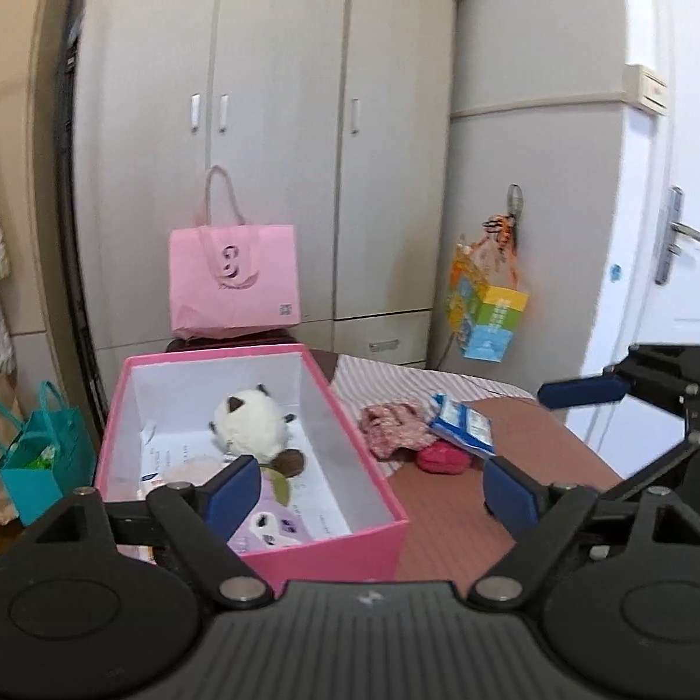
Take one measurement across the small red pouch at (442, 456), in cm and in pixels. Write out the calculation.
Physical size ≈ 6.4 cm
Endpoints: (415, 454), (472, 460)
Apparent size = √((472 - 415)² + (460 - 454)²) = 57 px
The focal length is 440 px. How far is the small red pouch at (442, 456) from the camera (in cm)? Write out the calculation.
Distance from the camera = focal length · physical size / apparent size = 440 · 6.4 / 57 = 49.4 cm
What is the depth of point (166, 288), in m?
1.045
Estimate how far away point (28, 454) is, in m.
0.865
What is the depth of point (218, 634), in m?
0.047
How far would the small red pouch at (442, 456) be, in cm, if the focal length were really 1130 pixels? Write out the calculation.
Distance from the camera = focal length · physical size / apparent size = 1130 · 6.4 / 57 = 126.9 cm
